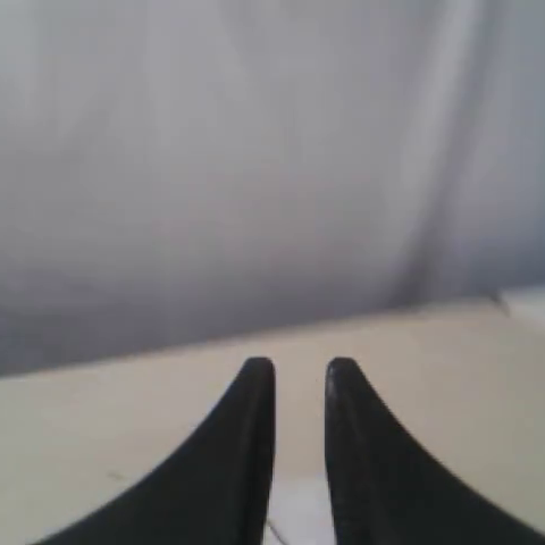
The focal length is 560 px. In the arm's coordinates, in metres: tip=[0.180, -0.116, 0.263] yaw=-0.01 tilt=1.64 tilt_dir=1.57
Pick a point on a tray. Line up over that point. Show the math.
Tray: pixel (295, 513)
Spot straight below the gripper: below the image
Error right in the image ~ 0.047 m
Error up in the image ~ 0.299 m
Image right, in the arm's axes = (cos(yaw), sin(yaw)) = (cos(-0.01), sin(-0.01)) = (1.000, -0.010)
Image up, in the arm's axes = (-sin(yaw), cos(yaw)) = (0.010, 1.000)
Move = error right * image right + error up * image up = 0.047 * (1.000, -0.010) + 0.299 * (0.010, 1.000) = (0.050, 0.299) m
Target = tip + move = (0.180, -0.116) + (0.050, 0.299) = (0.230, 0.183) m
Length of the move = sqrt(0.050**2 + 0.299**2) = 0.303 m
Lined up to begin with (within 0.02 m)? 0.303 >= 0.02, so no
